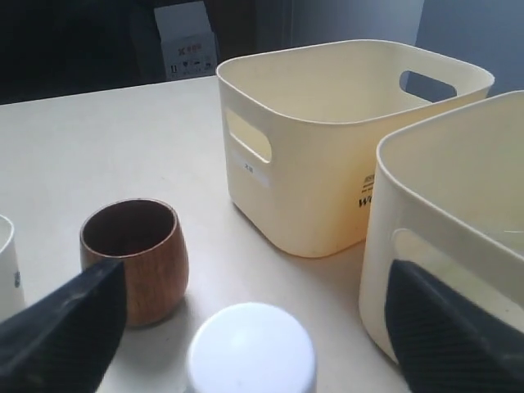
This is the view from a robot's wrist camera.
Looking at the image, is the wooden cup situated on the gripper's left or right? left
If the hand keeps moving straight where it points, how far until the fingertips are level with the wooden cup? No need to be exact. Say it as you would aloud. nineteen centimetres
